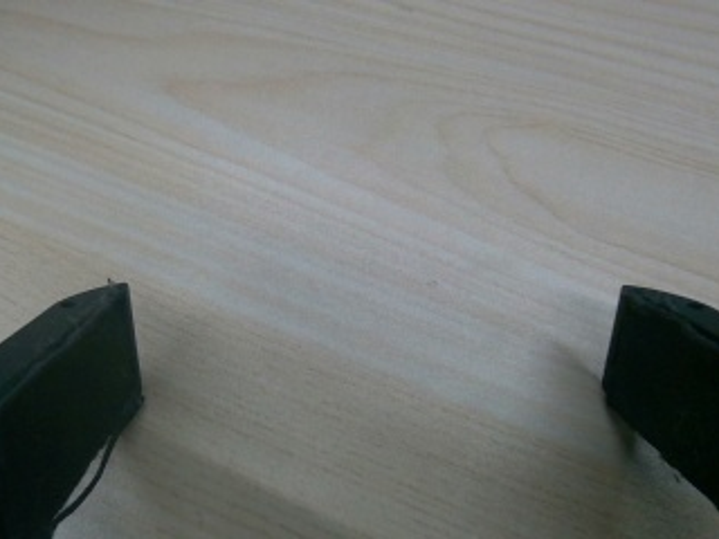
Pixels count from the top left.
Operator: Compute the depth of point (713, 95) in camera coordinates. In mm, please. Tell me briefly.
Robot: Looking through the camera, point (713, 95) is about 142 mm away.
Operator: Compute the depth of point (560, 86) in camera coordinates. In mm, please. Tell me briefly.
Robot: Looking through the camera, point (560, 86) is about 141 mm away.
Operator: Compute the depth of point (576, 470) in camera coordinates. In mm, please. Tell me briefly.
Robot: Looking through the camera, point (576, 470) is about 94 mm away.
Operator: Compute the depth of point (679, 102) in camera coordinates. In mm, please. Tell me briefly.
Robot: Looking through the camera, point (679, 102) is about 141 mm away.
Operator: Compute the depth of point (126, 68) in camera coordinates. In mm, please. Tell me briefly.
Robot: Looking through the camera, point (126, 68) is about 136 mm away.
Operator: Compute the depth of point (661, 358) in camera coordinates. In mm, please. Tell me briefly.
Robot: Looking through the camera, point (661, 358) is about 77 mm away.
